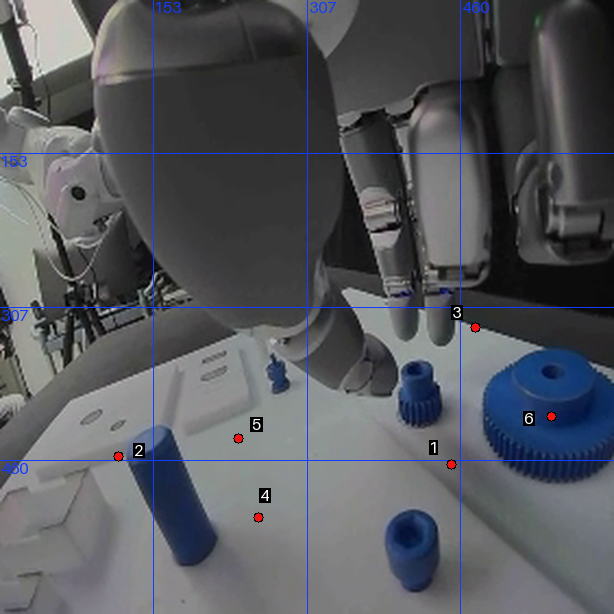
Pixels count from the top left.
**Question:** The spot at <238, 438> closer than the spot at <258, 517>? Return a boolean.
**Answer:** False

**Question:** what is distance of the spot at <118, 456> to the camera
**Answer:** 0.171 metres

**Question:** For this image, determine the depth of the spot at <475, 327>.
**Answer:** 0.186 metres

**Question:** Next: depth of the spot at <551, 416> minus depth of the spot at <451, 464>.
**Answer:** -0.022 metres

